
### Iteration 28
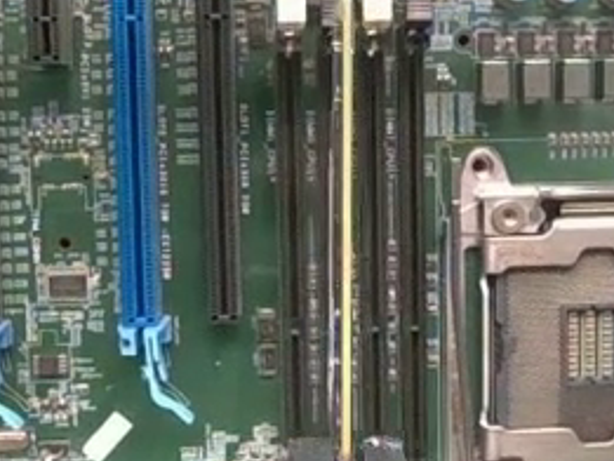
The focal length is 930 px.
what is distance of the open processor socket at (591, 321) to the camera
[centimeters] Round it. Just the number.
25
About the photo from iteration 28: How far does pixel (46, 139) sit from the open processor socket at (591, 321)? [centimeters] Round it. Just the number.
15

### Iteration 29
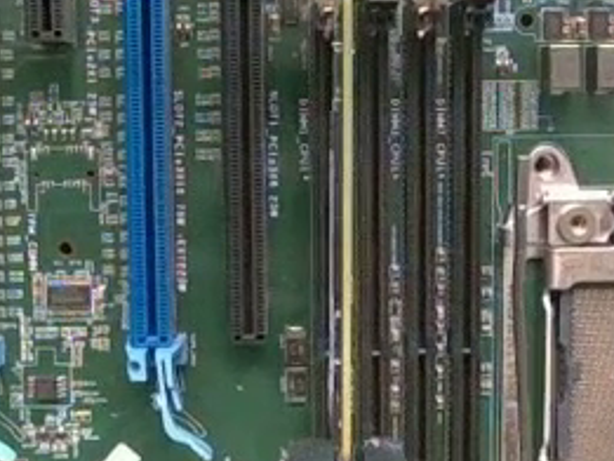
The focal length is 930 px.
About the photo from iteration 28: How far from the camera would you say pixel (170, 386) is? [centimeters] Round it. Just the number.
24

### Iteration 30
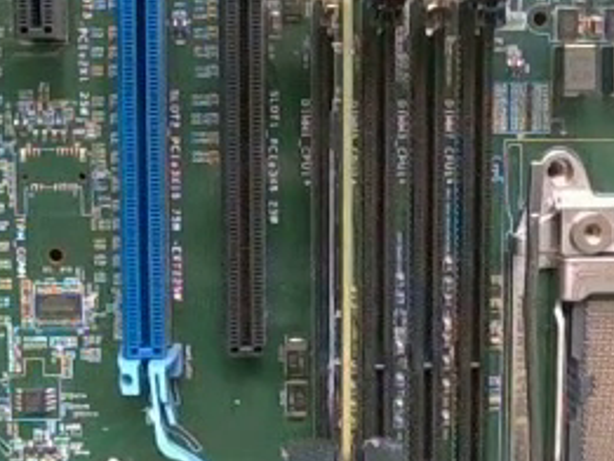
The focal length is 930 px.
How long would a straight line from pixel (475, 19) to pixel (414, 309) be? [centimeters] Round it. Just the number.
6

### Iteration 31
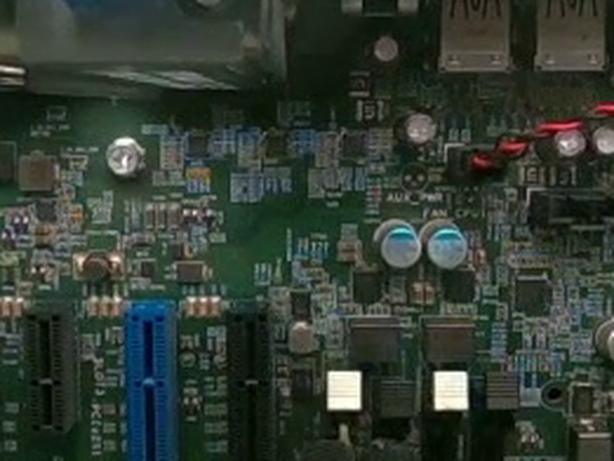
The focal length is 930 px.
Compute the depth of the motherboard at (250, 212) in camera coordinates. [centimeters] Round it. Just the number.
19
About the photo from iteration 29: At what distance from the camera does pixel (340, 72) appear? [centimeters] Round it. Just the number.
20
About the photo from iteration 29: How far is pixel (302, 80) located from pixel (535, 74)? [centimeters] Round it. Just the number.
5
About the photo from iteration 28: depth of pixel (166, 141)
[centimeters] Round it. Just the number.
23
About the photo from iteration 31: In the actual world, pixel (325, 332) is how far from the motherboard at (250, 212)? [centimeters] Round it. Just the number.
3
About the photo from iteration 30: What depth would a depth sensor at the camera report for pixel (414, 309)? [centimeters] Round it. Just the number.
20
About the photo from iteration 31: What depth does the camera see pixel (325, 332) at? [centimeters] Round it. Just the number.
20
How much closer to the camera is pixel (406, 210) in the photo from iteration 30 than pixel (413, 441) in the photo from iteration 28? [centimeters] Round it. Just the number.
5
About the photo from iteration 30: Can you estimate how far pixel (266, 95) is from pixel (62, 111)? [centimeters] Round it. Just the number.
4
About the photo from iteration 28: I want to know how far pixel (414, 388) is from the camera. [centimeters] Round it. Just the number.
24
